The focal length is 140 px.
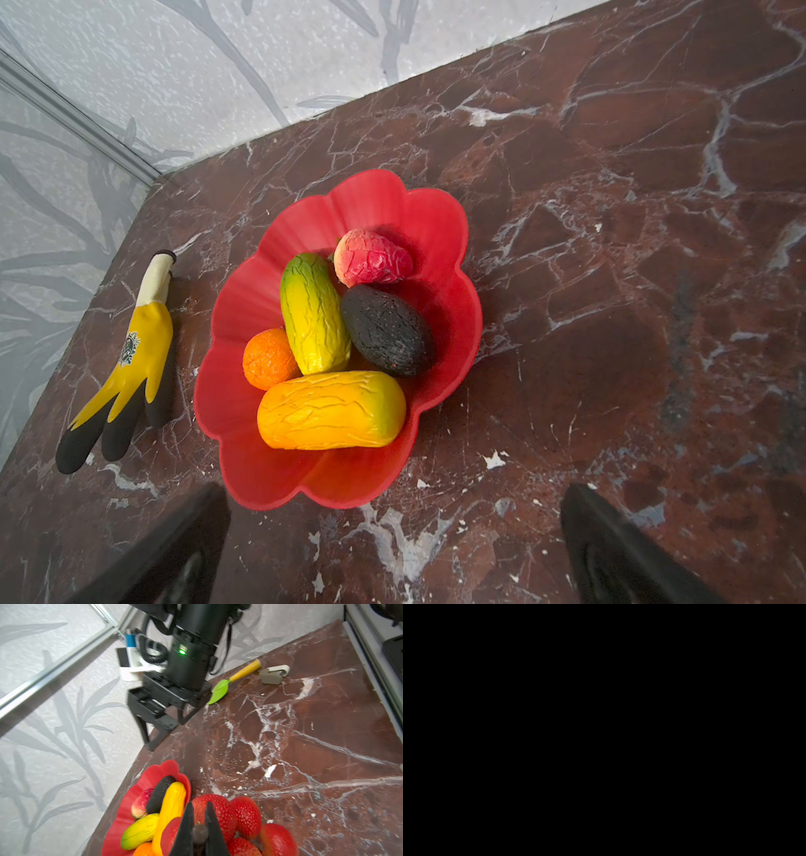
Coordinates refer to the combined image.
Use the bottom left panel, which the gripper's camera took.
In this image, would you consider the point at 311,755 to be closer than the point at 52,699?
Yes

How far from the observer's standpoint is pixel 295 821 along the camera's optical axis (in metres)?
0.193

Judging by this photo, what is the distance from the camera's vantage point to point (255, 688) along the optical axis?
0.406m

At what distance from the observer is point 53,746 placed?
0.466 metres

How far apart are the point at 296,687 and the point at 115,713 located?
66.1 centimetres

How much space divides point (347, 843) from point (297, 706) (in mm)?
215

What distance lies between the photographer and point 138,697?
0.540 feet

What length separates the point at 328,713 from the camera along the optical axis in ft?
0.808

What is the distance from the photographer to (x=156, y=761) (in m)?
0.503

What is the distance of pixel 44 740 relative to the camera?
452 mm

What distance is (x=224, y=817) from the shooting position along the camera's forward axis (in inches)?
4.44

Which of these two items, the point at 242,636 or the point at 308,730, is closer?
the point at 308,730

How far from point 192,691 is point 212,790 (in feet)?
0.665

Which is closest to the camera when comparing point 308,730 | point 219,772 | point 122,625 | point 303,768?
point 303,768

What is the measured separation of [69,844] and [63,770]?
226 mm

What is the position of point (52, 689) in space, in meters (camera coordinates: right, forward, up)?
(-0.506, 0.480, 0.128)

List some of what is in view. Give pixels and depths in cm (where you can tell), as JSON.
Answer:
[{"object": "berries", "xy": [239, 815]}, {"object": "worktop", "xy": [305, 735], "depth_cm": 24.9}]

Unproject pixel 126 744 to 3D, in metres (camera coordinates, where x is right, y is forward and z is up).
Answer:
(-0.332, 0.632, -0.063)
